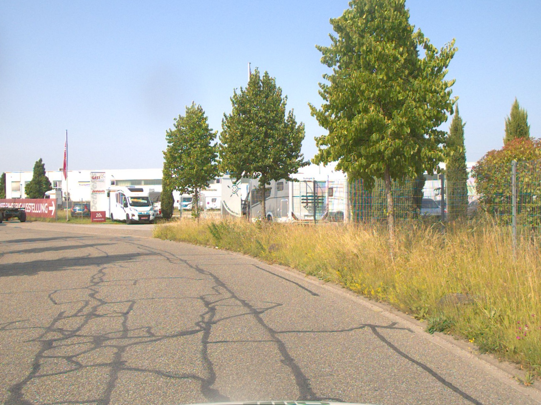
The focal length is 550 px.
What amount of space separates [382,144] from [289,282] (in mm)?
2917

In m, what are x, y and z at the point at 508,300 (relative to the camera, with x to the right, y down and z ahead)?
(2.68, 1.06, 6.22)

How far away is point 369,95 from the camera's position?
403 inches

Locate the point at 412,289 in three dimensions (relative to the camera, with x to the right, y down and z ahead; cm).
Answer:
(195, 114, 755)

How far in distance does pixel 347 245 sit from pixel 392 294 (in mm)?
3038

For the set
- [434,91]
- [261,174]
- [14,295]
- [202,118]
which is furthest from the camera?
[202,118]

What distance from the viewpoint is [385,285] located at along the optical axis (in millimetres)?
8490

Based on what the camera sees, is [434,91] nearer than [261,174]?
Yes

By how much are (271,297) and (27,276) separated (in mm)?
5890

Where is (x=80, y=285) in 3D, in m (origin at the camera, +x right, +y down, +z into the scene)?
(-3.40, 1.41, 9.69)

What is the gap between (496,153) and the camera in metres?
12.0

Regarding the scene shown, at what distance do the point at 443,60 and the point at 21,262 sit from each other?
11.3 m

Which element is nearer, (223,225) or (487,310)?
(487,310)

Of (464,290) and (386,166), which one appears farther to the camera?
(386,166)

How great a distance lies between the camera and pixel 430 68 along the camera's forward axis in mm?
9838

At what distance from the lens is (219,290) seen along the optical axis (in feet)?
29.6

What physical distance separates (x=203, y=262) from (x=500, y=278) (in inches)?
314

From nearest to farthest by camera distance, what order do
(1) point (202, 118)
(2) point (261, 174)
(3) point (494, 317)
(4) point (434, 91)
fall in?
(3) point (494, 317), (4) point (434, 91), (2) point (261, 174), (1) point (202, 118)

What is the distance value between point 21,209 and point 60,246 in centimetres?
3540

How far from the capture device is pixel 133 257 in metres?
14.6

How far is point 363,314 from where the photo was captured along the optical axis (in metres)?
7.13

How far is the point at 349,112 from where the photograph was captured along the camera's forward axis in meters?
10.5

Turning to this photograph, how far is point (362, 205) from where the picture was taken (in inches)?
745
